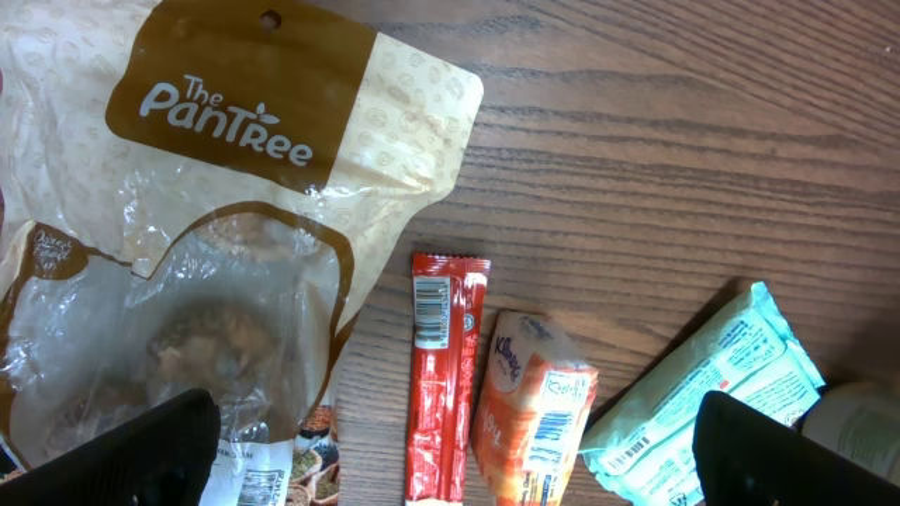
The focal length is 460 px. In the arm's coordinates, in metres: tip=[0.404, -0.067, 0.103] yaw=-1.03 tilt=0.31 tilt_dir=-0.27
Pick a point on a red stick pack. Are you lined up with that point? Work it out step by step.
Red stick pack: at (447, 276)
Going straight down, the gripper lands at: (391, 271)
Error right in the picture ≈ 0.023 m
Error up in the picture ≈ -0.001 m
Picture right, in the arm's axes = (cos(yaw), sin(yaw)) = (cos(-1.03), sin(-1.03)) = (0.515, -0.857)
Picture up, in the arm's axes = (-sin(yaw), cos(yaw)) = (0.857, 0.515)
Move = error right · picture right + error up · picture up = 0.023 · (0.515, -0.857) + (-0.001) · (0.857, 0.515) = (0.011, -0.020) m
Goal = tip + move = (0.404, -0.067) + (0.011, -0.020) = (0.415, -0.087) m
Length of the move = √(0.011² + (-0.020)²) = 0.023 m
Lined up (within 0.02 m)? 0.023 ≥ 0.02, so no
